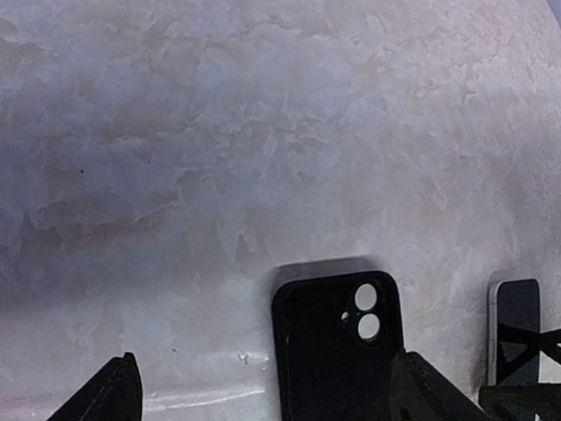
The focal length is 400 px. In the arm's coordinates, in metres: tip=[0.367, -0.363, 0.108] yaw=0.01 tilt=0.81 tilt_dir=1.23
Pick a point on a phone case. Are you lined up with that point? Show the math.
Phone case: at (334, 374)
Where the gripper would land, going straight down: (195, 340)
Error right in the picture ≈ 0.077 m
Error up in the picture ≈ -0.024 m
Picture right, in the arm's axes = (cos(yaw), sin(yaw)) = (cos(0.01), sin(0.01)) = (1.000, 0.010)
Picture up, in the arm's axes = (-sin(yaw), cos(yaw)) = (-0.010, 1.000)
Move = error right · picture right + error up · picture up = 0.077 · (1.000, 0.010) + (-0.024) · (-0.010, 1.000) = (0.077, -0.023) m
New position = tip + move = (0.367, -0.363) + (0.077, -0.023) = (0.444, -0.386) m
Distance to move = √(0.077² + (-0.023)²) = 0.080 m
Lined up (within 0.02 m)? 0.080 ≥ 0.02, so no
